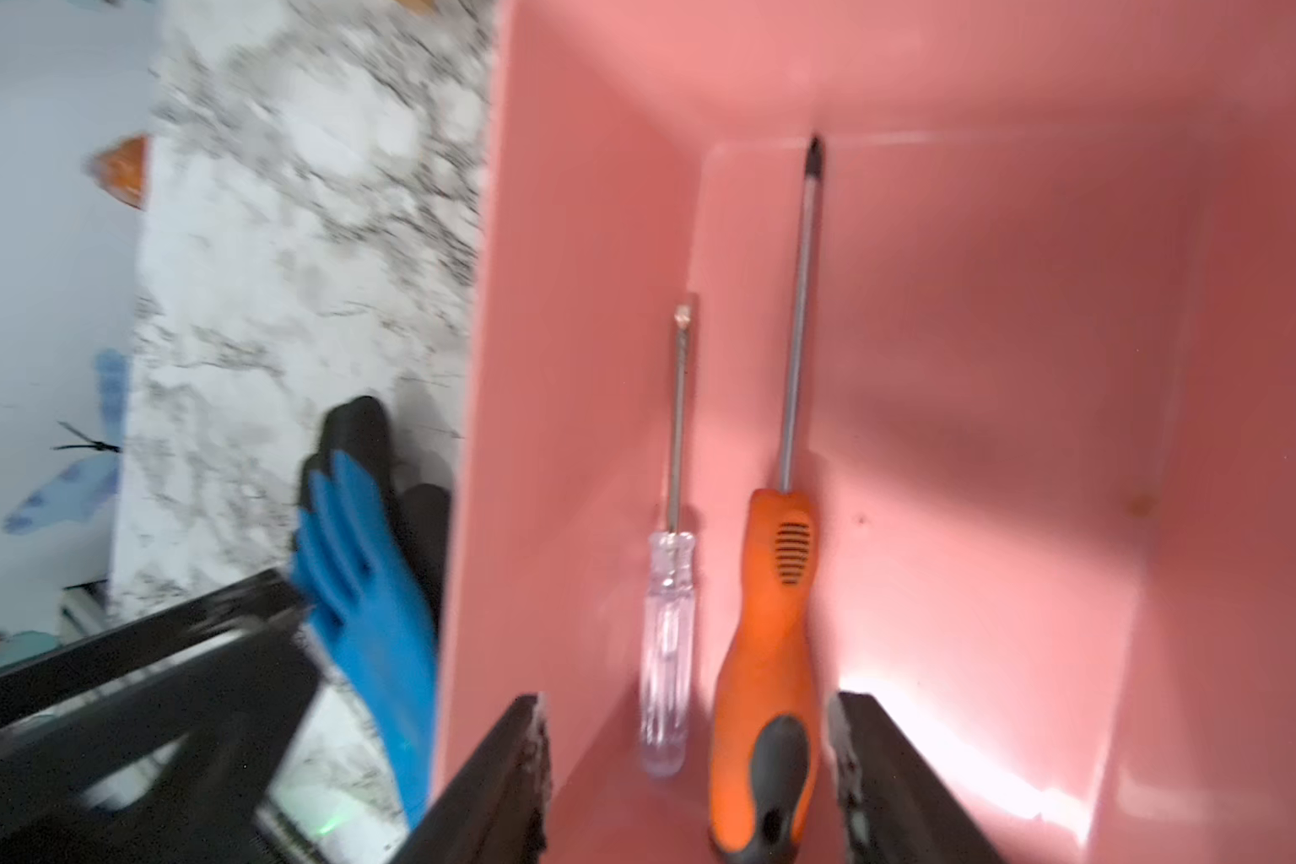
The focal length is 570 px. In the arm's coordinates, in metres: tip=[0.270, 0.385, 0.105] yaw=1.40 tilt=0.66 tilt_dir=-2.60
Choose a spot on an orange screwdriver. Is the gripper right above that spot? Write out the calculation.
Orange screwdriver: at (767, 707)
Spot straight below the gripper: (791, 616)
Gap right in the image ≈ -0.004 m
Gap up in the image ≈ -0.022 m
Image right, in the arm's axes = (cos(yaw), sin(yaw)) = (cos(1.40), sin(1.40)) = (0.170, 0.985)
Image up, in the arm's axes = (-sin(yaw), cos(yaw)) = (-0.985, 0.170)
Move = gap right × image right + gap up × image up = -0.004 × (0.170, 0.985) + (-0.022) × (-0.985, 0.170) = (0.021, -0.008) m
Goal = tip + move = (0.270, 0.385) + (0.021, -0.008) = (0.291, 0.377) m
Distance to move = √(0.021² + (-0.008)²) = 0.022 m
Lined up (within 0.02 m)? 0.022 ≥ 0.02, so no
